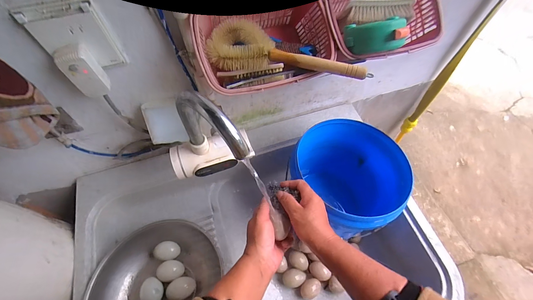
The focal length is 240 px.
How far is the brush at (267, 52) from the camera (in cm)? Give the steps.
Opposite edges: (208, 59), (366, 68)
True size across the line of sight ~ 24.9 cm
Apparent size = sqrt((366 - 208)**2 + (68 - 59)**2) = 158 px
Depth = focal length * true size / apparent size = 240 * 24.9 / 158 = 37.8 cm
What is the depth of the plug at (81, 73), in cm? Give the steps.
Opposite edges: (63, 46), (102, 96)
True size across the line of sight ~ 10.1 cm
Apparent size = sqrt((102 - 63)**2 + (96 - 46)**2) = 63 px
Depth = focal length * true size / apparent size = 240 * 10.1 / 63 = 38.5 cm
